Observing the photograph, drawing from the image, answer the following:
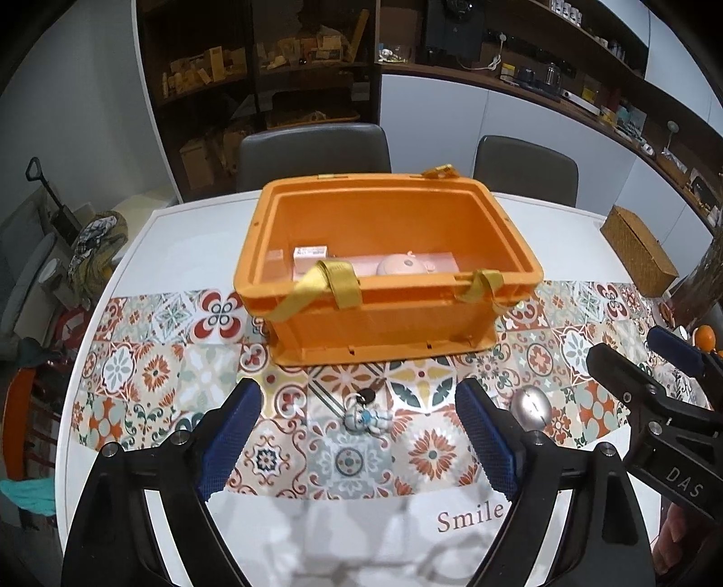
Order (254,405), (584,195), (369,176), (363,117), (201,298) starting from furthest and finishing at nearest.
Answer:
(584,195)
(363,117)
(201,298)
(369,176)
(254,405)

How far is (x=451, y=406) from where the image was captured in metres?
0.304

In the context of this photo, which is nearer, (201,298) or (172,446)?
(172,446)

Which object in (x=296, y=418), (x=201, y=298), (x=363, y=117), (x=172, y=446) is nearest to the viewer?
(x=172, y=446)

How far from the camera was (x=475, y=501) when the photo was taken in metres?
0.233

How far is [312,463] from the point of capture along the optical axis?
26.6cm

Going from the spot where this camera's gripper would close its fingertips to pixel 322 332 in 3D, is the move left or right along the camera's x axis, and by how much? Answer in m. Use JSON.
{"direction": "left", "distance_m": 0.038}

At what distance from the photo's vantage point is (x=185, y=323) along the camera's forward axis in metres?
0.368

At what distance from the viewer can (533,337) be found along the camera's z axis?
35.8 cm

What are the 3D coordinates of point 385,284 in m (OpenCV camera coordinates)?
(0.022, -0.018, 0.221)

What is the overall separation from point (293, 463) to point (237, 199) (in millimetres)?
559

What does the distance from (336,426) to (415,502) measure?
0.411 feet

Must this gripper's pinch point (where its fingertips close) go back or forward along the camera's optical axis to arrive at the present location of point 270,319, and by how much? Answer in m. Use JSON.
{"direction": "forward", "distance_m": 0.108}

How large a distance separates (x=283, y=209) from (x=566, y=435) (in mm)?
491

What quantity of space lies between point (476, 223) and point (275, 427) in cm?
36.2

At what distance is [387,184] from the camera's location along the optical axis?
33.5 centimetres

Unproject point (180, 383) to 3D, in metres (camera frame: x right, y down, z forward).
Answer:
(-0.241, 0.103, 0.311)

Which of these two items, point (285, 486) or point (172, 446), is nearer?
point (172, 446)

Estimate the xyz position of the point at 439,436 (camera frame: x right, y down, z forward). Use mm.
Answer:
(93, 147, 283)

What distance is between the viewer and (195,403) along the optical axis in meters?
0.297

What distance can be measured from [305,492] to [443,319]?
0.241 metres

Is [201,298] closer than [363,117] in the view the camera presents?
Yes

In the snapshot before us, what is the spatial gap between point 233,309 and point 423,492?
351 millimetres

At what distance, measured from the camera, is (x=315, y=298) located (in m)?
0.222

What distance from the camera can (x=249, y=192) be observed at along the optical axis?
58.1 cm

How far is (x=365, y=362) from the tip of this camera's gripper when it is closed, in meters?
0.210

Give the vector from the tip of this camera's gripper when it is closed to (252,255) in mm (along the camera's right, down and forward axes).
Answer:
(-98, -83, 113)
